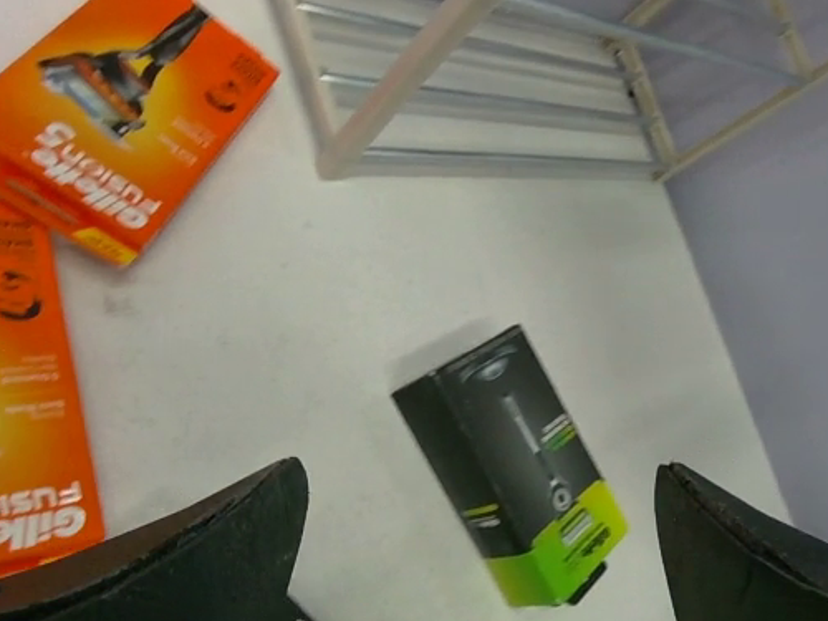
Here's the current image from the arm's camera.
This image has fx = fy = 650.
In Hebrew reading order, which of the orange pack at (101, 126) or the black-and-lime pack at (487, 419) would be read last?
The orange pack
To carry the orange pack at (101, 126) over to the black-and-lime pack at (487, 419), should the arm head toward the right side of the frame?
Yes
